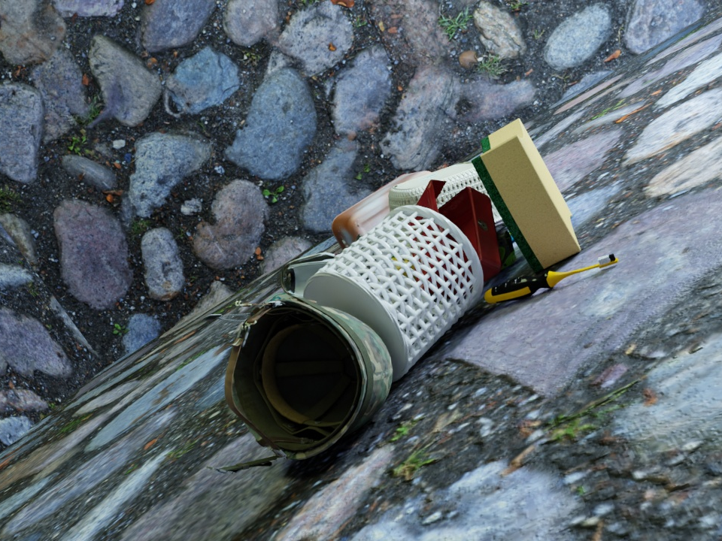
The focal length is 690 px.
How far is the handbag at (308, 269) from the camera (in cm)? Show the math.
Edge pixels: (325, 252), (289, 294)
Real size across the view ≈ 11.0 cm
Size in pixels = √((325 - 289)² + (294 - 252)²) = 55 px
Distance from the camera = focal length × real size / size in pixels = 690 × 11.0 / 55 = 138.0 cm
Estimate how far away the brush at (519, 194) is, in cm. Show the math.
Edge pixels: (492, 133), (561, 260)
Real size across the view ≈ 23.1 cm
Size in pixels = √((561 - 492)² + (260 - 133)²) = 145 px
Distance from the camera = focal length × real size / size in pixels = 690 × 23.1 / 145 = 109.9 cm
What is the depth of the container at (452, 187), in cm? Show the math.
Edge pixels: (388, 200), (506, 229)
Real size across the view ≈ 24.7 cm
Size in pixels = √((506 - 388)² + (229 - 200)²) = 122 px
Distance from the camera = focal length × real size / size in pixels = 690 × 24.7 / 122 = 139.7 cm
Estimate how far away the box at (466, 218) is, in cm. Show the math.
Edge pixels: (427, 184), (501, 268)
Real size across the view ≈ 18.3 cm
Size in pixels = √((501 - 427)² + (268 - 184)²) = 112 px
Distance from the camera = focal length × real size / size in pixels = 690 × 18.3 / 112 = 112.7 cm
